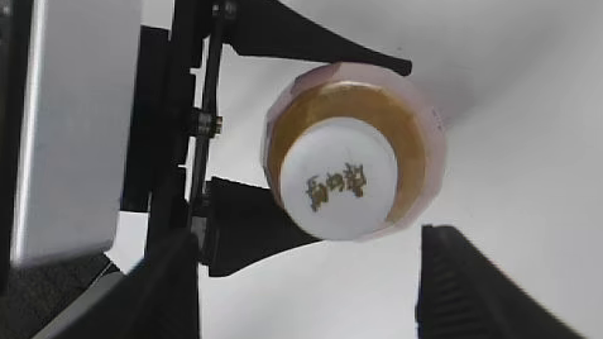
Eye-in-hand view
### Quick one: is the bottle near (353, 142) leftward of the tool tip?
No

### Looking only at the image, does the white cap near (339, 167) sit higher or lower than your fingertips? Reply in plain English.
The white cap near (339, 167) is higher in the image.

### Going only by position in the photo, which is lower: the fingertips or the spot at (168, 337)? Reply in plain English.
The spot at (168, 337) is lower in the photo.

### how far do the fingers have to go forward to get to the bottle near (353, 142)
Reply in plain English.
The forward distance from the fingertips along the tool axis to the bottle near (353, 142) is 5.8 cm.

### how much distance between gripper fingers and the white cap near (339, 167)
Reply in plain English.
The white cap near (339, 167) is located 5.5 cm from the end effector's fingertips.

